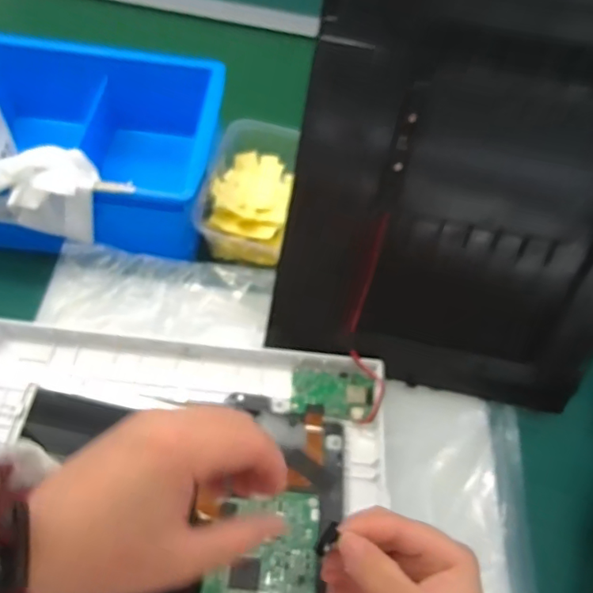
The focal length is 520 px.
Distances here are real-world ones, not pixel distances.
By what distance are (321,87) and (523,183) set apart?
0.140 metres

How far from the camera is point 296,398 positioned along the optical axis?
38.9 centimetres

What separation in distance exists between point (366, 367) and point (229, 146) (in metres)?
0.262

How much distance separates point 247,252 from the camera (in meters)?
0.460

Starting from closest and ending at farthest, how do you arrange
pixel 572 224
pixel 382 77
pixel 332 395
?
1. pixel 382 77
2. pixel 572 224
3. pixel 332 395

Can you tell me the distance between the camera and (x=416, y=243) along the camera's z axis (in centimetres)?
36.3

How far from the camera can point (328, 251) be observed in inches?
14.68

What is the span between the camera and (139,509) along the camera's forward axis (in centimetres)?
17.5

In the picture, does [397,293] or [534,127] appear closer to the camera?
[534,127]

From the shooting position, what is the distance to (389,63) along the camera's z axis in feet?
1.035

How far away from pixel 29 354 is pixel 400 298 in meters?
0.282

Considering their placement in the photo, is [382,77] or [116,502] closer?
[116,502]

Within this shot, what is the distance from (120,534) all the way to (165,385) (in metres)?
0.220

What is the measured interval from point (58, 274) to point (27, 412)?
0.402ft

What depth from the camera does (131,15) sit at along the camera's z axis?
1.270 meters

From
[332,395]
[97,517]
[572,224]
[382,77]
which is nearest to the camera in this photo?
[97,517]

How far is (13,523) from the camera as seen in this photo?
0.165 metres

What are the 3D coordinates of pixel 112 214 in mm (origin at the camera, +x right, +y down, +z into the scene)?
(-152, -64, 432)

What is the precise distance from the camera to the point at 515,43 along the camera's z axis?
0.313 metres

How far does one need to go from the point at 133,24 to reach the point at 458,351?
1.191 m

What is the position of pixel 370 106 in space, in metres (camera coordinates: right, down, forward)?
(0.042, -0.108, 0.327)

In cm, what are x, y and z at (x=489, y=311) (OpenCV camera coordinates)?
(13.8, 1.4, 38.4)

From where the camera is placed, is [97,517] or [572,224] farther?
[572,224]
